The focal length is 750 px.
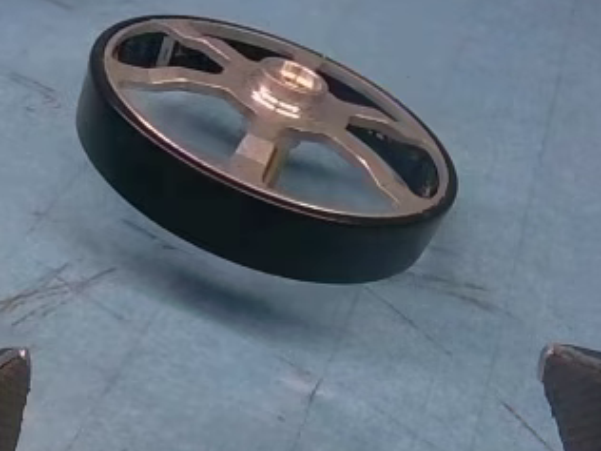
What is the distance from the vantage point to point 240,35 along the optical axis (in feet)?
0.693

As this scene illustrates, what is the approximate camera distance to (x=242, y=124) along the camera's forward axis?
8.37 inches

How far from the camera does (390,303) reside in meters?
0.179

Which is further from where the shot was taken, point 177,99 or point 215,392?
point 177,99

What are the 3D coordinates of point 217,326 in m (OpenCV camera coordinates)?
(-0.018, 0.022, 0.163)

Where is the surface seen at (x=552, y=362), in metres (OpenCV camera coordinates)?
(0.034, 0.019, 0.105)

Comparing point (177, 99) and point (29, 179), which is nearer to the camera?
point (29, 179)

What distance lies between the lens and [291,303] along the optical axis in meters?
0.172

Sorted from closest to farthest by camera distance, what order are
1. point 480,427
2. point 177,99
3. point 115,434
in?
point 115,434 < point 480,427 < point 177,99

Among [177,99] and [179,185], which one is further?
[177,99]

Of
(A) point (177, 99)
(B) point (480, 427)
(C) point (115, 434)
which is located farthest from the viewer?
(A) point (177, 99)

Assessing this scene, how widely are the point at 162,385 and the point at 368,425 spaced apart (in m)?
0.043

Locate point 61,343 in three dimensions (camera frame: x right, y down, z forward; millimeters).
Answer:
(-50, 25, 150)

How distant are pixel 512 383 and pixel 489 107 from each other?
0.339ft

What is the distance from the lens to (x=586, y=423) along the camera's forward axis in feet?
0.316

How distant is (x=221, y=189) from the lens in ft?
0.461

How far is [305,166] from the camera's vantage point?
0.674 ft

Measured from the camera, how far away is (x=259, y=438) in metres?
0.146

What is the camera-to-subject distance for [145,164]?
0.143 meters

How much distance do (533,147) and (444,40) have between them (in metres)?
0.055

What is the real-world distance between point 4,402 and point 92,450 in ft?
0.169

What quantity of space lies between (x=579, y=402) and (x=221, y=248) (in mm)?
72

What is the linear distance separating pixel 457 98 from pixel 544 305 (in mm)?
81
